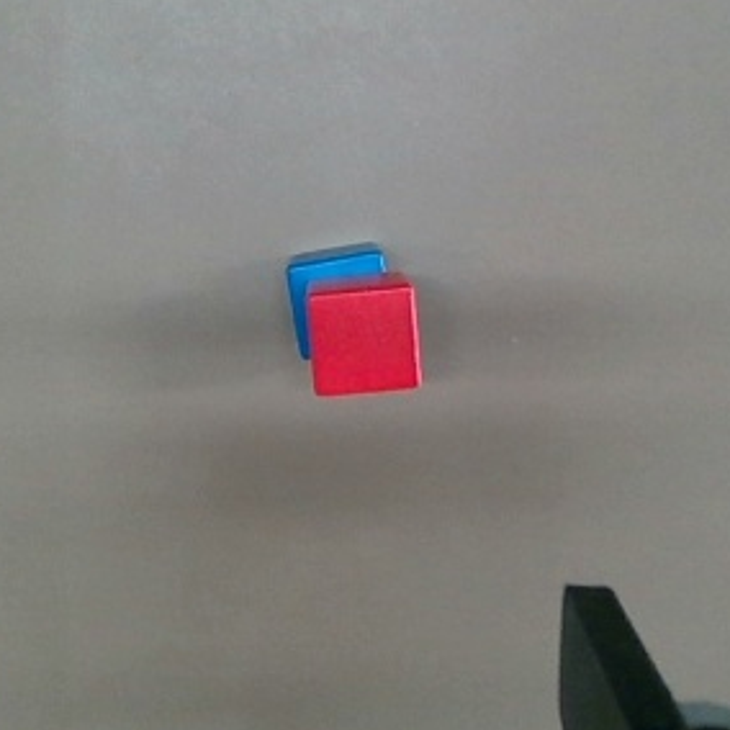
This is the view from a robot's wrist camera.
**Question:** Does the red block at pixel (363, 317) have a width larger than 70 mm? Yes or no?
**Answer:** no

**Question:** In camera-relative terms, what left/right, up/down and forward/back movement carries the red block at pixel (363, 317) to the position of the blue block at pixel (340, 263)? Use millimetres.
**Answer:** left: 11 / up: 23 / forward: 54

